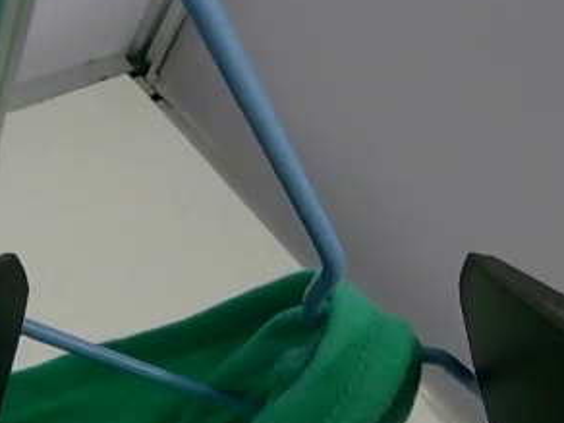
Q1. Guess how far the spot at pixel (138, 308) is from the lens. Measure in inches.
A1. 19.7

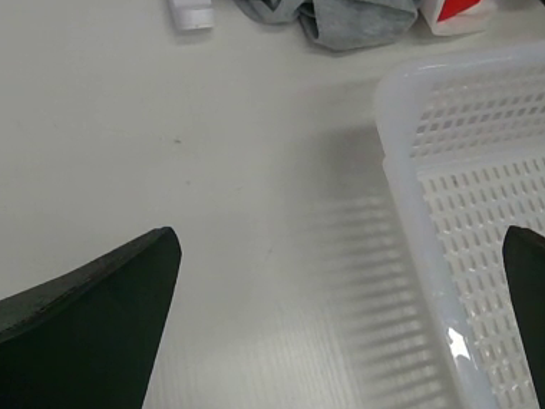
Q2. Guess how far the spot at pixel (420, 251) is from the lens. Measure in inches.
A2. 11.4

